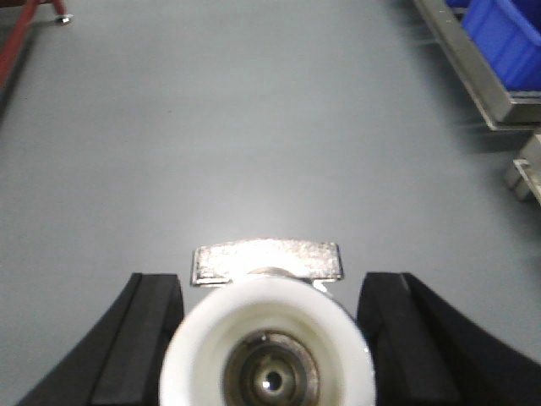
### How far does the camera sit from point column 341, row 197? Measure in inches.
It's 54.8 in away.

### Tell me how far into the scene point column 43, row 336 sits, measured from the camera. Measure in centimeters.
Depth: 110.6 cm.

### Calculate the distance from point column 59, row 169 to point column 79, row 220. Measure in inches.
Around 9.7 in.

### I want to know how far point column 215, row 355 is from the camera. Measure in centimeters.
Point column 215, row 355 sits about 9.6 cm away.

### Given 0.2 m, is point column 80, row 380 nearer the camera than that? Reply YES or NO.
YES

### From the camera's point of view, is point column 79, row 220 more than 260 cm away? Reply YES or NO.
NO

